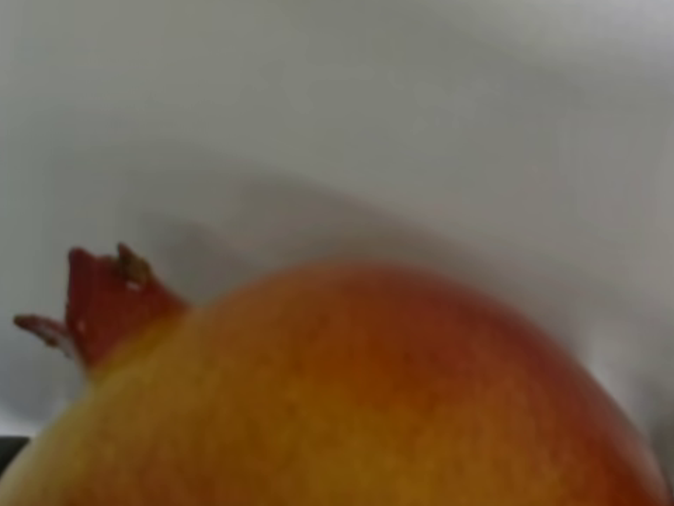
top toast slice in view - No.
the pomegranate seen at (344,456) distance to camera - 75 mm.
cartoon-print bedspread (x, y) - Not in this picture.
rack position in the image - Not found.
